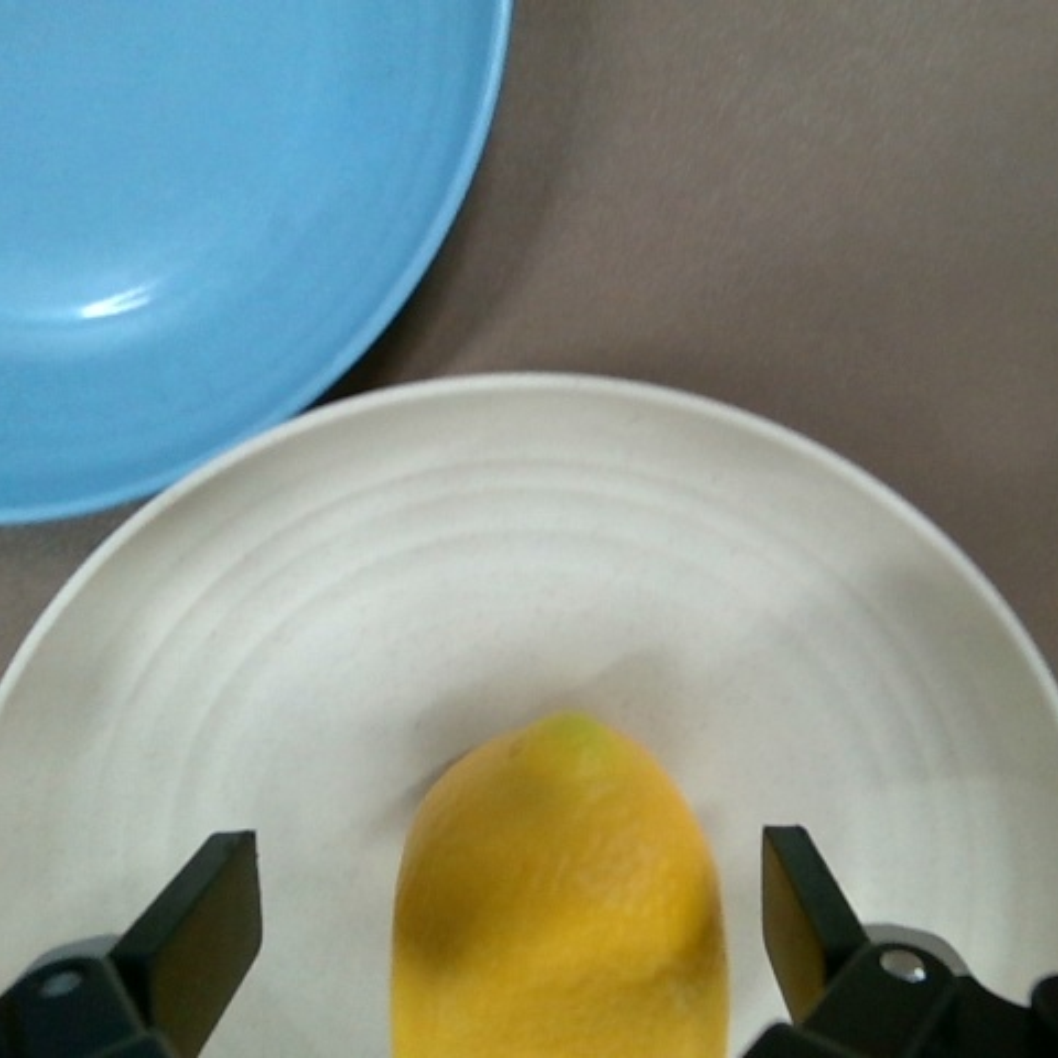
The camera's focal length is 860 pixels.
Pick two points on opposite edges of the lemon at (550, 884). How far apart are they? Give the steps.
True size ≈ 5.5 cm
Opposite edges: (397, 884), (717, 884)
Size in the image = 717 - 397 = 320 px
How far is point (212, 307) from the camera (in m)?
0.170
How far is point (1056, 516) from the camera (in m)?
0.183
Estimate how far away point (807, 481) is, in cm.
15.4
